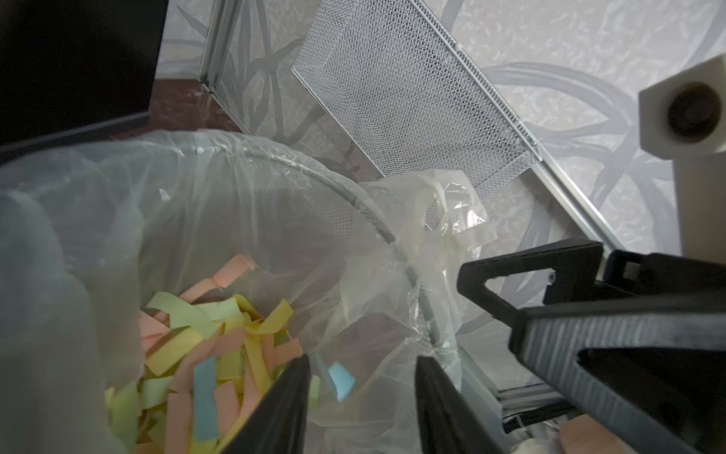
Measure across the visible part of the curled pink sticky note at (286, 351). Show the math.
True span ≈ 3.1 cm
Edge pixels: (275, 357), (300, 346)
Span in the image = √((300 − 275)² + (357 − 346)²) = 27 px
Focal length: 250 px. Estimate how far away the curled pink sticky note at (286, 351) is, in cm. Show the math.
Distance from the camera = focal length × true span / span in the image = 250 × 3.1 / 27 = 28.7 cm
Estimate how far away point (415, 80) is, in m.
0.43
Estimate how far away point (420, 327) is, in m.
0.19
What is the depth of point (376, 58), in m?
0.45
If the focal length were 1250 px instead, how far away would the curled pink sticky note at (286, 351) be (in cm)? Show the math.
Distance from the camera = focal length × true span / span in the image = 1250 × 3.1 / 27 = 143.5 cm
